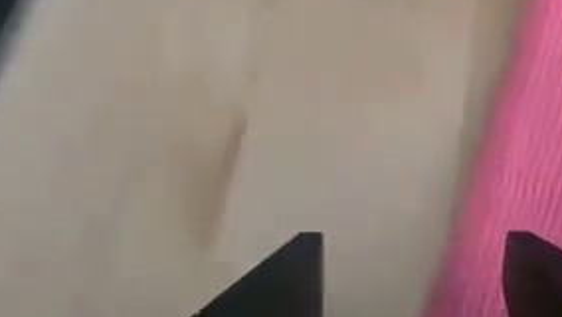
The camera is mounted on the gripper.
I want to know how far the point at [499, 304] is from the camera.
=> Depth: 11.8 centimeters.
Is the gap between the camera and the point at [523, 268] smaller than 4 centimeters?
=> nope
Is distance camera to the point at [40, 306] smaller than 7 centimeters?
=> nope
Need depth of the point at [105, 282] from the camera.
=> Estimated at 12.9 centimeters.
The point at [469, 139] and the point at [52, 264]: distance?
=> Close to 8.8 centimeters.
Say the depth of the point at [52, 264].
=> I'd say 13.1 centimeters.
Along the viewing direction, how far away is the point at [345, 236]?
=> The depth is 12.8 centimeters.
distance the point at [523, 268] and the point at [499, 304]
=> Estimated: 3.0 centimeters.
